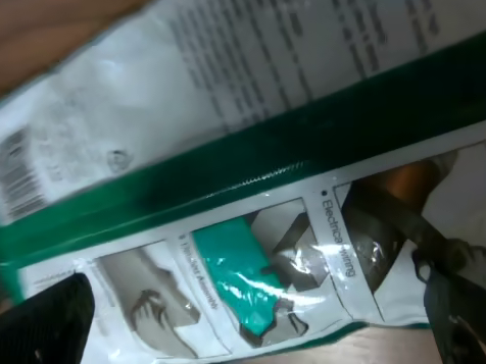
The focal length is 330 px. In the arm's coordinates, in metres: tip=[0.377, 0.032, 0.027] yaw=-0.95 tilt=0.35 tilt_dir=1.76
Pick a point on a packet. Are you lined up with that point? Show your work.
Packet: pixel (238, 248)
Where the gripper would land: (264, 277)
Offset right in the picture ≈ -0.009 m
Offset up in the picture ≈ 0.008 m
Picture right, in the arm's axes = (cos(yaw), sin(yaw)) = (cos(-0.95), sin(-0.95)) = (0.582, -0.813)
Picture up, in the arm's axes = (-sin(yaw), cos(yaw)) = (0.813, 0.582)
Move = offset right · picture right + offset up · picture up = -0.009 · (0.582, -0.813) + 0.008 · (0.813, 0.582) = (0.001, 0.012) m
Goal = tip + move = (0.377, 0.032) + (0.001, 0.012) = (0.378, 0.044) m
Length of the move = √(0.001² + 0.012²) = 0.012 m
Lined up (within 0.02 m)? 0.012 < 0.02, so yes
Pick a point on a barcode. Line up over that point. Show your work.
Barcode: pixel (25, 200)
Where the gripper would land: (264, 277)
Offset right in the picture ≈ -0.111 m
Offset up in the picture ≈ 0.010 m
Picture right, in the arm's axes = (cos(yaw), sin(yaw)) = (cos(-0.95), sin(-0.95)) = (0.582, -0.813)
Picture up, in the arm's axes = (-sin(yaw), cos(yaw)) = (0.813, 0.582)
Move = offset right · picture right + offset up · picture up = -0.111 · (0.582, -0.813) + 0.010 · (0.813, 0.582) = (-0.056, 0.096) m
Goal = tip + move = (0.377, 0.032) + (-0.056, 0.096) = (0.321, 0.128) m
Length of the move = √((-0.056)² + 0.096²) = 0.111 m
Already lined up (within 0.02 m)? 0.111 ≥ 0.02, so no
